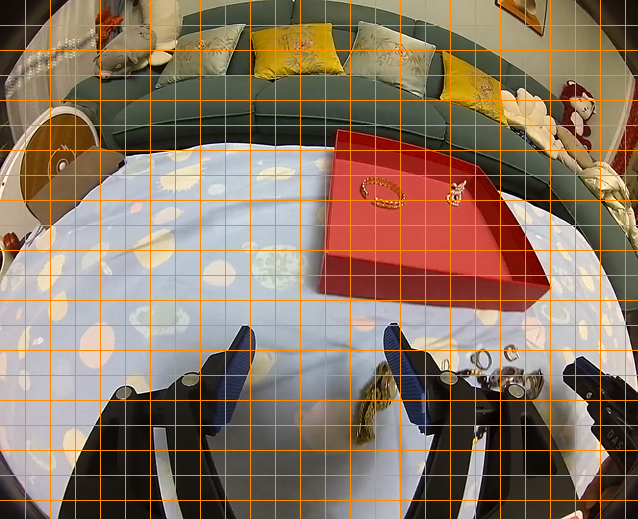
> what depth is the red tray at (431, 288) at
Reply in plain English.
The depth is 18.3 cm.
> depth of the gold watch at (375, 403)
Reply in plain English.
14.9 cm.
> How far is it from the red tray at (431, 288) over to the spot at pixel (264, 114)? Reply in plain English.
About 82.1 cm.
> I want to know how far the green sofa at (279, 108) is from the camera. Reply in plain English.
Maybe 71.0 cm.
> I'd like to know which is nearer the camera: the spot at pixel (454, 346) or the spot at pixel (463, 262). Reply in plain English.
the spot at pixel (454, 346)
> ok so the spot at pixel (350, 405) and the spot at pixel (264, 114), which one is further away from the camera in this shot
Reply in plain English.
The spot at pixel (264, 114) is the more distant one.
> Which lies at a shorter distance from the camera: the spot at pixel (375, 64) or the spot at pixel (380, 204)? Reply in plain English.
I'd say the spot at pixel (380, 204).
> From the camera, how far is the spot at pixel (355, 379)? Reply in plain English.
Its depth is about 16.2 cm.
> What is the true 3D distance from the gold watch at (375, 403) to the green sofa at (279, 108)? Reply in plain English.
86.9 cm or so.
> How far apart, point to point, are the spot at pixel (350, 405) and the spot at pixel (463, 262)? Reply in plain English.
Just about 19.6 cm.
